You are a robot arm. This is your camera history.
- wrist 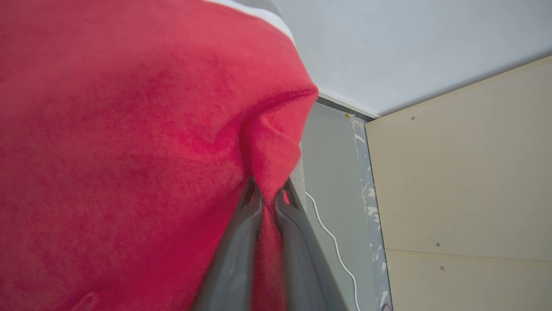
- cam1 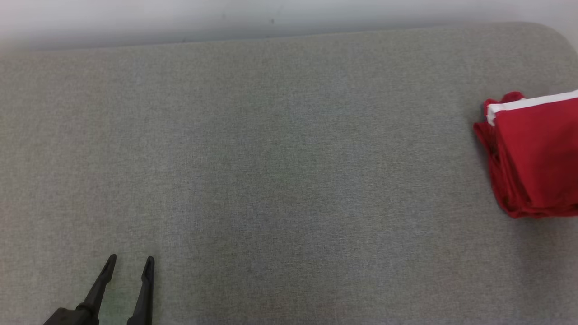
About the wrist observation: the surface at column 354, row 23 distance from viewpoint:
47.0 cm
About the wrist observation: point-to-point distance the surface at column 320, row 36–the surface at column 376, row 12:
12.5 cm
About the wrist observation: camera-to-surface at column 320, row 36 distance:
50.1 cm
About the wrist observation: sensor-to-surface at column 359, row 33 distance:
49.9 cm
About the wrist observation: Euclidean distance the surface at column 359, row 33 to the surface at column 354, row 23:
3.8 cm
